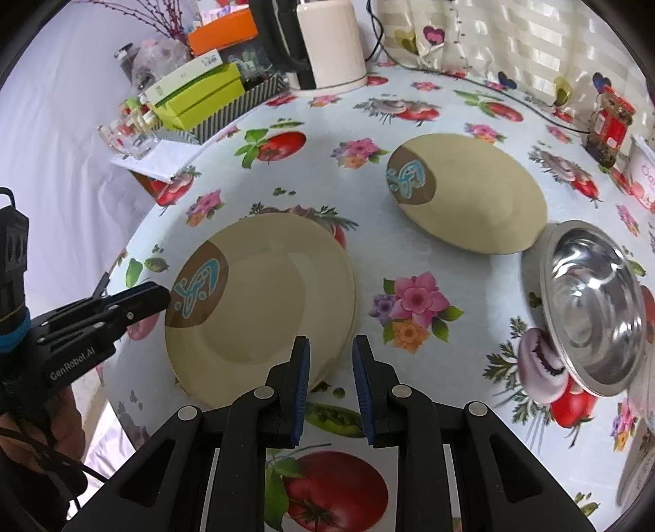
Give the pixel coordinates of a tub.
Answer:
(643, 172)

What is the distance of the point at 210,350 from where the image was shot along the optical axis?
0.545 feet

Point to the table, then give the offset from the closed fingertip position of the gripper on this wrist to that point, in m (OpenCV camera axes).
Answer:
(369, 253), offset (0.030, -0.055, 0.055)

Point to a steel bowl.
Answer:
[592, 307]

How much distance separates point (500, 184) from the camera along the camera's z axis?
0.585 feet

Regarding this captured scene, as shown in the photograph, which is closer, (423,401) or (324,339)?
(423,401)

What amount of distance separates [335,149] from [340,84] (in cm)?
18.8

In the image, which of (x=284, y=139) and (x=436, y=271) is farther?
(x=284, y=139)

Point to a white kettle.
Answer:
(327,41)

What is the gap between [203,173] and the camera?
298mm

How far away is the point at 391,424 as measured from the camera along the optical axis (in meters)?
0.067

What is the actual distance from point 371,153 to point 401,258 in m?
0.133

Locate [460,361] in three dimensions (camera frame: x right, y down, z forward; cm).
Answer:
(8.3, 5.2, 13.6)

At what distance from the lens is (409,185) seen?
0.188 metres

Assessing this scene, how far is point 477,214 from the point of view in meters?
0.173

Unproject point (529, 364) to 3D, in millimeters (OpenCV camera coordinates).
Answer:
(136, 57, 120)

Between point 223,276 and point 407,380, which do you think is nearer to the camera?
point 407,380

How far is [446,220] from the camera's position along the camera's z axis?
17.2cm

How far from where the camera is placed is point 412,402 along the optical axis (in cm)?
7.1

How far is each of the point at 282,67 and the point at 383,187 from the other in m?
0.254

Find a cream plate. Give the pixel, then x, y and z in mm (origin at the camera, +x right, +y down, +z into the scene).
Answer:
(263, 310), at (-46, 23, 176)

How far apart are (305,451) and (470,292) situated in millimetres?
152

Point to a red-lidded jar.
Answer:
(610, 122)
